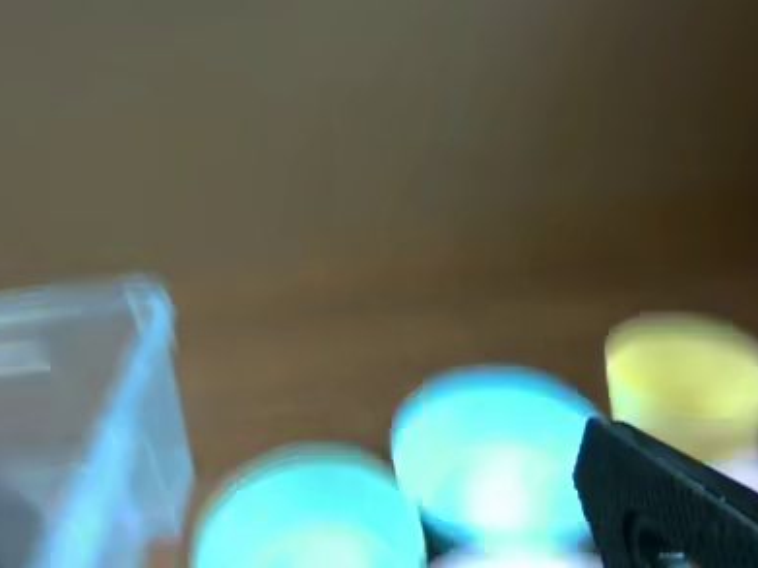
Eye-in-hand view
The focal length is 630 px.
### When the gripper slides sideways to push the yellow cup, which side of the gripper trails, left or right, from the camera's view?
Left.

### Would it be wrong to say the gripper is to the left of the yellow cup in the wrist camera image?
No.

